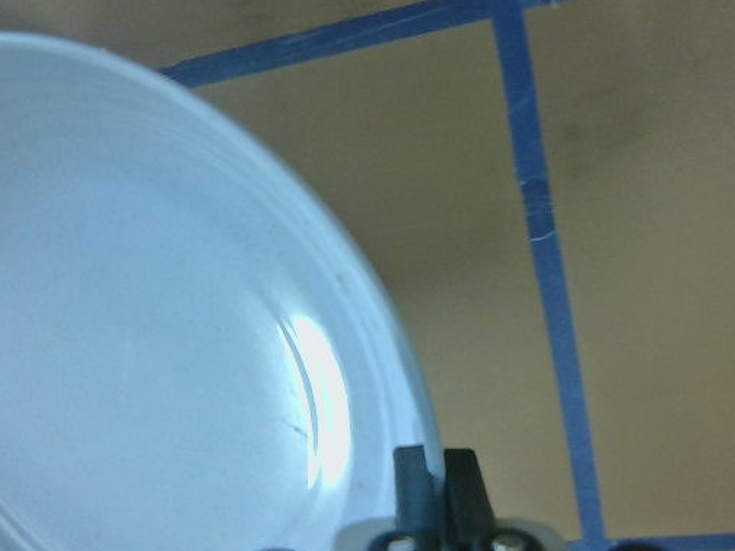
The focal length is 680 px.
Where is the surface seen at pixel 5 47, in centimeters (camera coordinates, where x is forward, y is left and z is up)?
(21.2, 11.4, 7.2)

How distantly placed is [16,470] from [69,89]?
11.9 centimetres

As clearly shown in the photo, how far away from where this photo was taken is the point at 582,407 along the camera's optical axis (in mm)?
271

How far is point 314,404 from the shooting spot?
16.9 centimetres

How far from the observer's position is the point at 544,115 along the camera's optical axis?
0.735 feet

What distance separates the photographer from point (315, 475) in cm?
17.5

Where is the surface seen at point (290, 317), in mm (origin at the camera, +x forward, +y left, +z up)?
(163, 18, -10)

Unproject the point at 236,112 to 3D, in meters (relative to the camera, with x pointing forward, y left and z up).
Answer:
(0.246, 0.047, 0.059)

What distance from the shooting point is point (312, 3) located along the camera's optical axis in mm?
223

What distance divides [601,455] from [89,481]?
7.67 inches

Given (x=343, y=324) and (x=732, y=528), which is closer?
(x=343, y=324)

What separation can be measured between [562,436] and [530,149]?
0.405ft

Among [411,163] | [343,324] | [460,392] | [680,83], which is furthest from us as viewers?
[460,392]

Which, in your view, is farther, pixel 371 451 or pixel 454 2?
pixel 454 2

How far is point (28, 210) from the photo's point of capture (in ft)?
0.584

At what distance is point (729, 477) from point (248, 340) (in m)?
0.213

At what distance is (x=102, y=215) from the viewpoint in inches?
6.75

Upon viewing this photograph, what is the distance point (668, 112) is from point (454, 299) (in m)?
0.101

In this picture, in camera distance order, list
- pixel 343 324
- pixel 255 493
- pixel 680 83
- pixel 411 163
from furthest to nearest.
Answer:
pixel 411 163, pixel 680 83, pixel 255 493, pixel 343 324

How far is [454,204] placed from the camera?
0.245 metres

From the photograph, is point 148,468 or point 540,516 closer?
point 148,468

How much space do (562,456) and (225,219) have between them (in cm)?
19.2

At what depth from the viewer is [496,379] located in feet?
0.902
